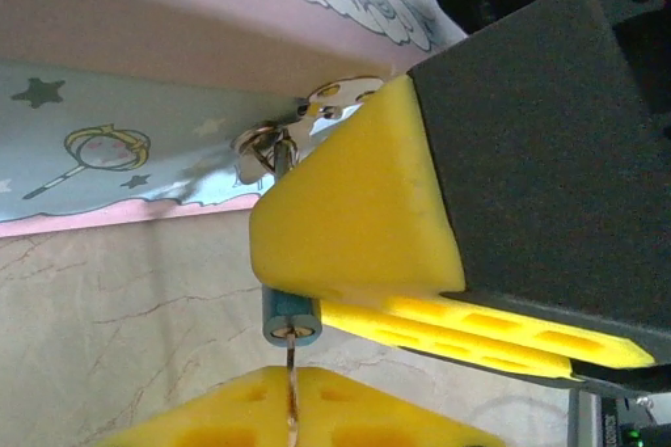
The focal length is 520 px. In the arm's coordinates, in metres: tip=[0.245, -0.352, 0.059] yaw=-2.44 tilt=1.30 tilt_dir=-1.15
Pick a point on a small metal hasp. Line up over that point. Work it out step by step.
Small metal hasp: pixel (268, 147)
Going straight down, the gripper lands at: (293, 395)
Offset right in the picture: about -0.010 m
Offset up in the picture: about 0.056 m
Picture right, in the arm's axes = (cos(yaw), sin(yaw)) = (cos(-2.44), sin(-2.44)) = (-0.764, -0.645)
Picture up, in the arm's axes = (-sin(yaw), cos(yaw)) = (0.645, -0.764)
Move = offset right * picture right + offset up * picture up = -0.010 * (-0.764, -0.645) + 0.056 * (0.645, -0.764) = (0.044, -0.036) m
Goal = tip + move = (0.245, -0.352) + (0.044, -0.036) = (0.289, -0.388) m
Length of the move = sqrt(0.044^2 + (-0.036)^2) = 0.057 m
Lined up before the move (within 0.02 m)? 0.057 >= 0.02, so no
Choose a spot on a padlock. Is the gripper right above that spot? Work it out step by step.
Padlock: pixel (294, 317)
Going straight down, the gripper lands at: (293, 395)
Offset right in the picture: about -0.003 m
Offset up in the picture: about 0.014 m
Picture right, in the arm's axes = (cos(yaw), sin(yaw)) = (cos(-2.44), sin(-2.44)) = (-0.764, -0.645)
Picture up, in the arm's axes = (-sin(yaw), cos(yaw)) = (0.645, -0.764)
Move = offset right * picture right + offset up * picture up = -0.003 * (-0.764, -0.645) + 0.014 * (0.645, -0.764) = (0.011, -0.009) m
Goal = tip + move = (0.245, -0.352) + (0.011, -0.009) = (0.256, -0.361) m
Length of the move = sqrt(0.011^2 + (-0.009)^2) = 0.014 m
Lined up (within 0.02 m)? 0.014 < 0.02, so yes
